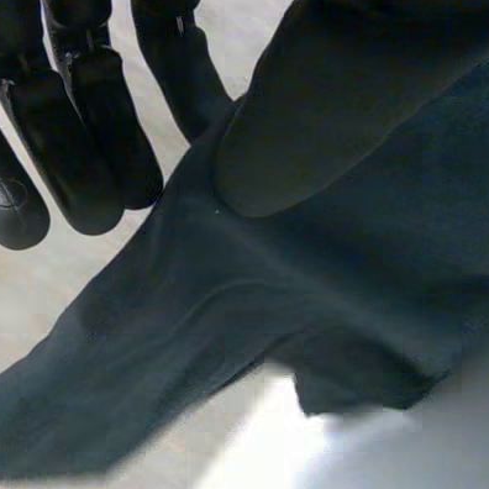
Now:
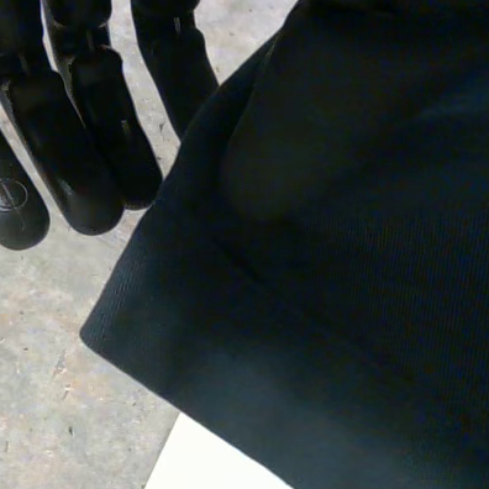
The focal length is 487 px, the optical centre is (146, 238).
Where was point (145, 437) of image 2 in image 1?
[243, 393]
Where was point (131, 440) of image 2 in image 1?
[232, 393]
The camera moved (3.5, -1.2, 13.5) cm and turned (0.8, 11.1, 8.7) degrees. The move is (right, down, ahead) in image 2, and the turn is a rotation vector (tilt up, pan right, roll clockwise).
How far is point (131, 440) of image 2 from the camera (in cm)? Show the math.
In image 1: (232, 393)
Lens distortion: small
Corrected for the turn = (232, 393) rotated by (-0.8, -11.1, -8.7) degrees = (160, 390)
Parallax in y = 390 - 440 = -50 px
Pixels from centre = 390 - 238 = 152 px
Depth = (focal length × move down - pixels from centre × move ahead) / parallax = (487 × (-1.2) - 152 × 13.5) / (-50) = (-584.4 - 2052) / (-50) = -2636.4 / (-50) = 52.7 cm
